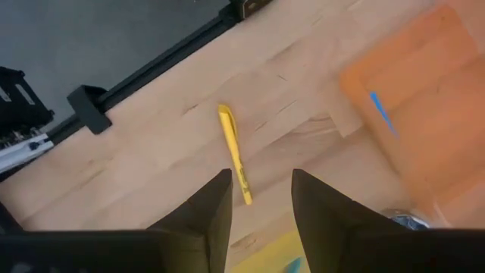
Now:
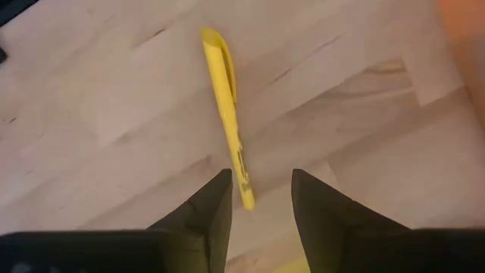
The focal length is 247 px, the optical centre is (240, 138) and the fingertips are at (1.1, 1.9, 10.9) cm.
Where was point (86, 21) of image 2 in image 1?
[155, 103]
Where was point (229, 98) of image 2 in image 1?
[234, 138]
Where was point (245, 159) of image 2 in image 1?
[245, 173]
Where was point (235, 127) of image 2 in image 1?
[237, 154]
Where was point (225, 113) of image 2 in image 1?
[231, 147]
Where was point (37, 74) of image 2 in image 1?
[127, 133]
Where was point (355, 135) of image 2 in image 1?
[308, 155]
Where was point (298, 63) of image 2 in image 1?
[271, 118]
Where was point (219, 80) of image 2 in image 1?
[227, 129]
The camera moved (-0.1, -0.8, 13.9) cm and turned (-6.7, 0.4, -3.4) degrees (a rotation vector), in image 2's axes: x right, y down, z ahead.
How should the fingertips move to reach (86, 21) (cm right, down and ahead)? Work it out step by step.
Match in image 1: (155, 103)
Lens distortion: small
Corrected for the turn = (155, 103) rotated by (6.7, -0.4, 3.4) degrees = (154, 68)
Disparity in x = 154 - 86 = 68 px
Pixels from centre = 154 - 240 = -86 px
Depth = (focal length * move right - pixels from centre * move ahead) / disparity = (247 * (-0.1) - (-86) * 13.9) / 68 = (-24.7 - (-1195.4)) / 68 = 1170.7 / 68 = 17.2 cm
Right of the camera: about -10.8 cm
Down from the camera: about -8.3 cm
Offset = (right, down, depth) - fingertips = (-10.8, -8.3, 17.2) - (1.1, 1.9, 10.9) = (-11.9, -10.2, 6.3) cm
Is that point where the fingertips would close? no
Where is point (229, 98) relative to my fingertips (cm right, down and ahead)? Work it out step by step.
Match in image 1: (234, 138)
Lens distortion: small, but the parallax is too slight for a reliable depth
Estimated depth: about 17.3 cm
Right of the camera = (x - centre x) * depth / focal length = (229 - 240) * 17.3 / 247 = -0.8 cm
Down from the camera = (y - centre y) * depth / focal length = (98 - 138) * 17.3 / 247 = -2.8 cm
Offset = (right, down, depth) - fingertips = (-0.8, -2.8, 17.3) - (1.1, 1.9, 10.9) = (-1.9, -4.7, 6.4) cm
Is that point where the fingertips would close? no
